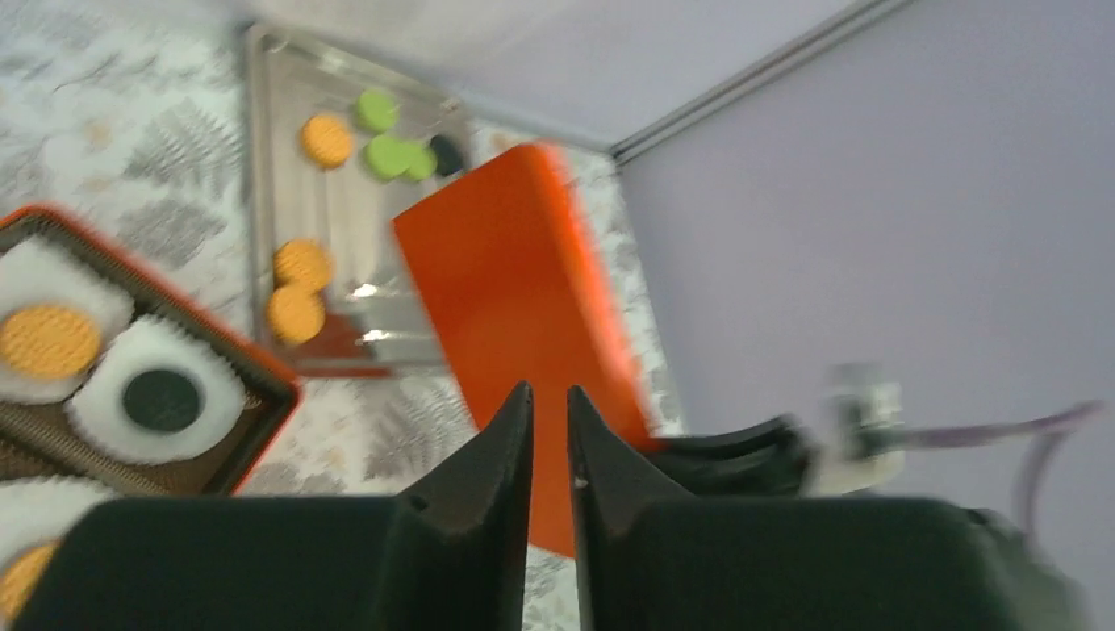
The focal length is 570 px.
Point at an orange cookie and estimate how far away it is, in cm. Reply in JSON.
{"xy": [296, 309], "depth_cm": 46.9}
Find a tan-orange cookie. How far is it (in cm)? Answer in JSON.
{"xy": [47, 334], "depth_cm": 34.9}
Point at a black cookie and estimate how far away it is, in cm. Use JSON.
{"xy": [161, 393], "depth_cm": 38.6}
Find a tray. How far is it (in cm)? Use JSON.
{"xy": [334, 207], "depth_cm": 54.0}
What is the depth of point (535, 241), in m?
0.360
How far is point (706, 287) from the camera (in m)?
0.916
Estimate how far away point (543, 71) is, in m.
0.710
